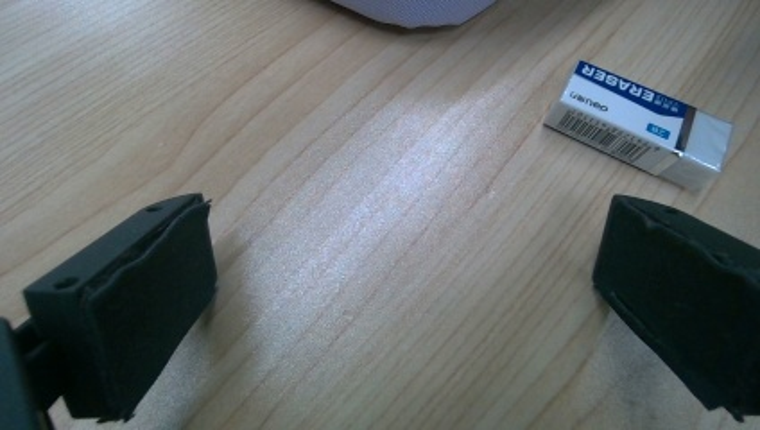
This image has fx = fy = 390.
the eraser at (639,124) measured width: 0.020 m.
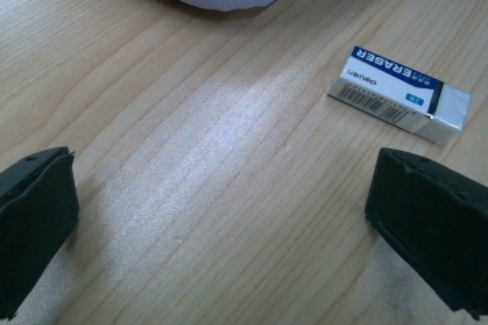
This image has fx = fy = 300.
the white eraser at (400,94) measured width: 0.020 m.
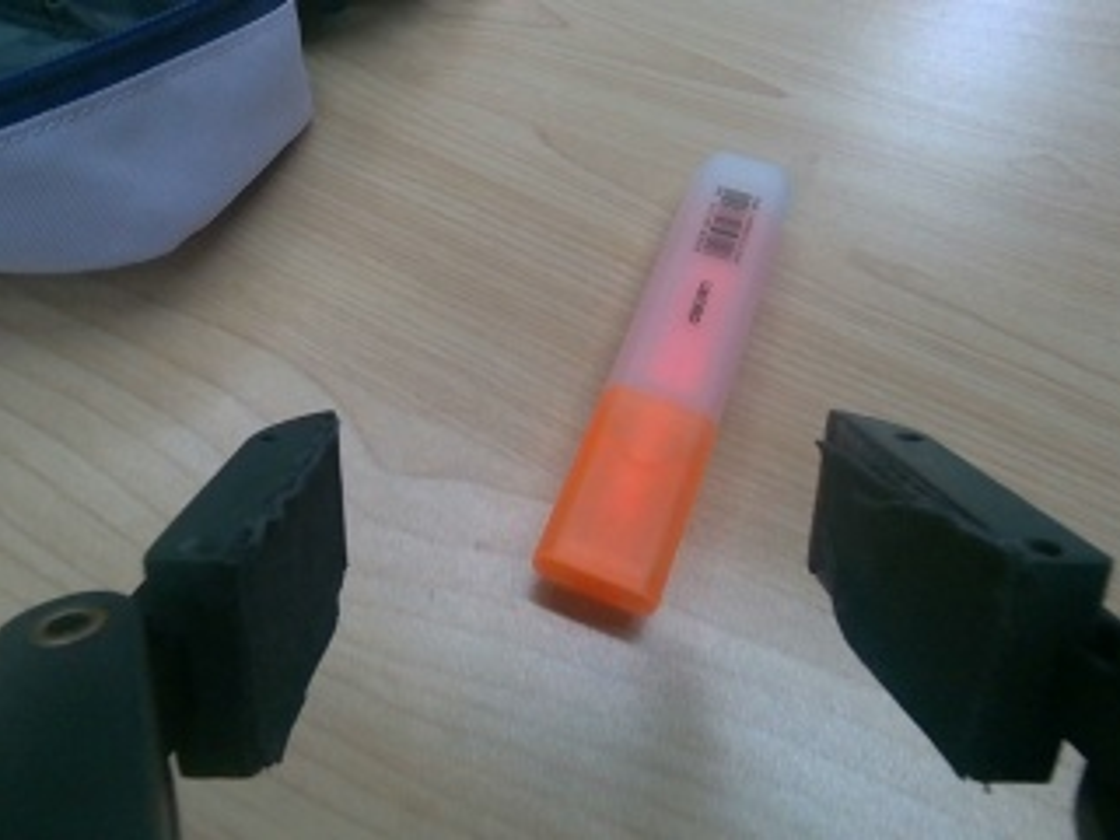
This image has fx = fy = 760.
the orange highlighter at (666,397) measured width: 0.022 m.
